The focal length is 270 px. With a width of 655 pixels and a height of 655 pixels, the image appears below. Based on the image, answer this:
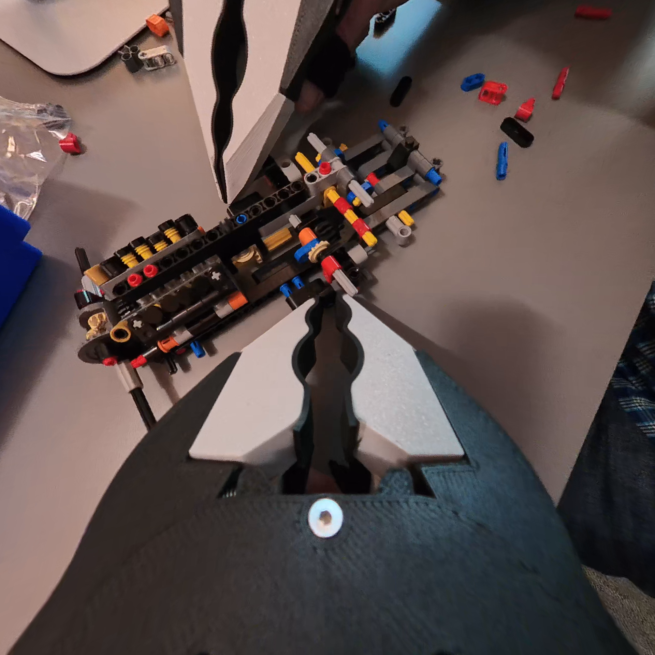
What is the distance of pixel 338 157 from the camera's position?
148 mm

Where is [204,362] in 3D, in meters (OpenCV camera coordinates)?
(-0.067, 0.019, 0.151)

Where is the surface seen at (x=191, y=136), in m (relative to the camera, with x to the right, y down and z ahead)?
(-0.092, -0.130, 0.187)

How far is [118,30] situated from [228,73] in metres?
0.163

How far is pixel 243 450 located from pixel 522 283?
0.549 feet

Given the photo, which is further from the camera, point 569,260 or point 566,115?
point 566,115

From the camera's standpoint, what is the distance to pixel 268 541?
4.6cm

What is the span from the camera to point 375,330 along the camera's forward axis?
105mm

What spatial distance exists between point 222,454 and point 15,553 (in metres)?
0.163

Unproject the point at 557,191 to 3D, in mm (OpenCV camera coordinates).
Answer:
(141, -83, 168)

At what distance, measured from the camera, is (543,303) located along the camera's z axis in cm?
15.2

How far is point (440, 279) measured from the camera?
0.158 meters

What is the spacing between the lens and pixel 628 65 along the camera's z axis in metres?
0.188

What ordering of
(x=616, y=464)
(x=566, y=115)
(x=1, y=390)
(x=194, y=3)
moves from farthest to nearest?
(x=616, y=464)
(x=566, y=115)
(x=1, y=390)
(x=194, y=3)

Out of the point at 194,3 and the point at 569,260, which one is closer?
the point at 194,3

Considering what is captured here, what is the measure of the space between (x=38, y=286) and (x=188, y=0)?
0.169 meters

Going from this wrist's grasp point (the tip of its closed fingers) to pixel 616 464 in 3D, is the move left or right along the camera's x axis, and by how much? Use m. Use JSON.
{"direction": "right", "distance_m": 0.214}

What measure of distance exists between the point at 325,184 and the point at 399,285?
0.221ft

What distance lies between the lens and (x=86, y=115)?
0.194 metres

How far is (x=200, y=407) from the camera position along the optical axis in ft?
0.245

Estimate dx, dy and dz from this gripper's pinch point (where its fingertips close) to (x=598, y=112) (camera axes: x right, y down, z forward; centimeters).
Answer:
(17.7, -12.6, 2.9)

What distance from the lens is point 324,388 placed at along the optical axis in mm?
146

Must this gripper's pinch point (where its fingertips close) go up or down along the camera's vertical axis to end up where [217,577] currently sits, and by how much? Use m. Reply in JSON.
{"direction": "down", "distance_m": 0.054}

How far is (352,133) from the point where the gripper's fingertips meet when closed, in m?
0.119

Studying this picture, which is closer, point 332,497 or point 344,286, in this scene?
point 332,497

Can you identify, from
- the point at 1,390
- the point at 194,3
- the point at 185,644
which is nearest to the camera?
the point at 185,644

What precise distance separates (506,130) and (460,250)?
9.1 centimetres
